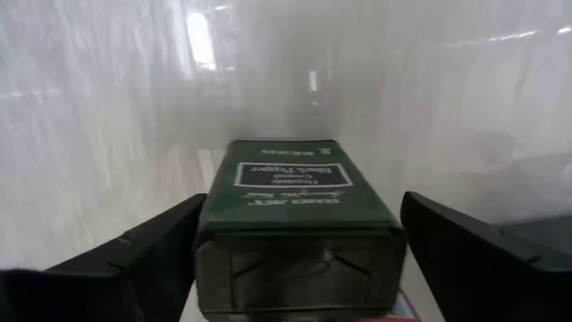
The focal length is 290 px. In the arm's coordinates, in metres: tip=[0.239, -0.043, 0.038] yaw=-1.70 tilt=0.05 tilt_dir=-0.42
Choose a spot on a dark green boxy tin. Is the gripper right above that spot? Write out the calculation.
Dark green boxy tin: pixel (300, 244)
Spot straight below the gripper: (311, 209)
Gap right in the image ≈ -0.007 m
Gap up in the image ≈ 0.006 m (as if seen from straight overhead; perspective puts the point's pixel below the landing spot)
Image right, in the arm's axes = (cos(yaw), sin(yaw)) = (cos(-1.70), sin(-1.70)) = (-0.129, -0.992)
Image up, in the arm's axes = (-sin(yaw), cos(yaw)) = (0.992, -0.129)
Move = gap right * image right + gap up * image up = -0.007 * (-0.129, -0.992) + 0.006 * (0.992, -0.129) = (0.007, 0.006) m
Target = tip + move = (0.239, -0.043) + (0.007, 0.006) = (0.246, -0.037) m
Distance to move = sqrt(0.007^2 + 0.006^2) = 0.009 m
Lined up (within 0.02 m)? 0.009 < 0.02, so yes
